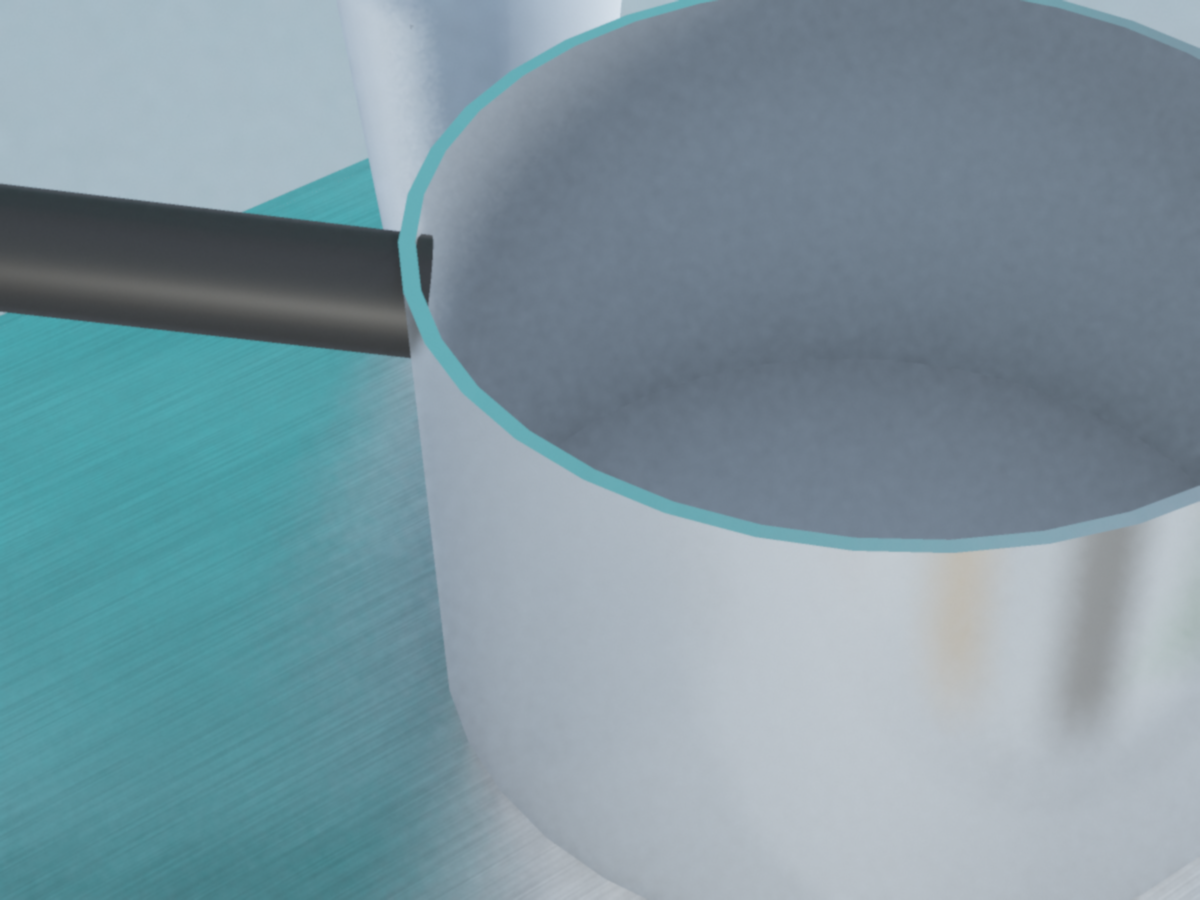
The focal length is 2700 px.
Farther one, point (213,767) or point (343,426)? Answer in JSON.
=> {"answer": "point (343,426)"}
how far point (111,443) from point (213,767)
Answer in mm. Answer in JSON.
=> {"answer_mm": 101}
What's the spatial distance between point (343,426) and point (1087,402)? Answer in mm. Answer in JSON.
=> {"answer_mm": 159}
What's the distance to point (1087,402) from the camera position? Answer in mm. Answer in JSON.
=> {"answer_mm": 570}
How far off is point (578,61) from whoever took this picture? Answer in mm. Answer in JSON.
=> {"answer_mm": 518}
